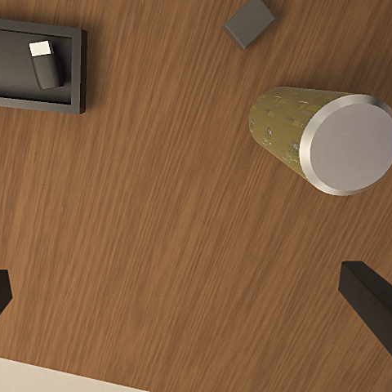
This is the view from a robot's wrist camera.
- How far off is the plug at x=46, y=65 from whoever took this picture? (in cm) A rough figure will do. Write numbers in words.
- twenty-seven centimetres
- What's the camera's distance to the can at x=328, y=136? (in cm) A rough figure will do. Write numbers in words.
- eighteen centimetres
- the tray at x=8, y=64 further than 40 centimetres from cam
- no
- Does the camera see the block at x=248, y=23 from a shorter distance than point x=74, y=178?
- yes
- Using depth, how far is point x=75, y=81 from the block at x=248, y=23? (in cm) A rough figure will do. Write numbers in words.
- fourteen centimetres
- Point x=48, y=388 — depth? (in cm) A rough figure will do. Write numbers in words.
- one hundred twenty-two centimetres
- What depth does the camera see point x=363, y=218 at? (in cm) A rough figure will do. Write numbers in words.
- thirty-five centimetres
